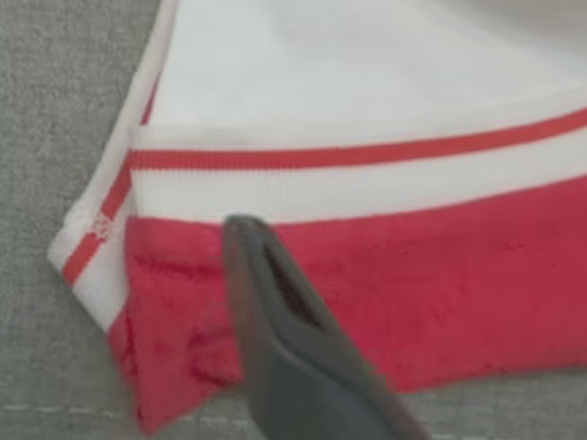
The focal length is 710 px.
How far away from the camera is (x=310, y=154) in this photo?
14.9 centimetres

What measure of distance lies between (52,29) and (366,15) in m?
0.07

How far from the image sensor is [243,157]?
14.3cm

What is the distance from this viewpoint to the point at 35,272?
0.13 metres

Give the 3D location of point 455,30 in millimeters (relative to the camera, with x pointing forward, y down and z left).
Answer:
(164, -40, -33)

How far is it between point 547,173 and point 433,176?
0.02 meters

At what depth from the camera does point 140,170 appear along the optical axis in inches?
5.39

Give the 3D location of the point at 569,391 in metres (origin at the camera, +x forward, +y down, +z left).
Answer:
(0.166, 0.035, -0.053)

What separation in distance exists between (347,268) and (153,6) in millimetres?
68

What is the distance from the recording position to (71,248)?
13.2 centimetres

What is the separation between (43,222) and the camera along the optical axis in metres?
0.13

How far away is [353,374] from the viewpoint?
84 mm

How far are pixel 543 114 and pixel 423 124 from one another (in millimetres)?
26

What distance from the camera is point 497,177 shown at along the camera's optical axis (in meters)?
0.16

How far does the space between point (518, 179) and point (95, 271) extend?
8.8 cm

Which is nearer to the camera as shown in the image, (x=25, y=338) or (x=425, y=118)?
(x=25, y=338)

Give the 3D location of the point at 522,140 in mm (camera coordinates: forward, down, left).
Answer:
(164, -17, -45)

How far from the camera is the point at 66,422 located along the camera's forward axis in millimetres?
136

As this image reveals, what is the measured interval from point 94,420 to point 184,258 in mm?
38
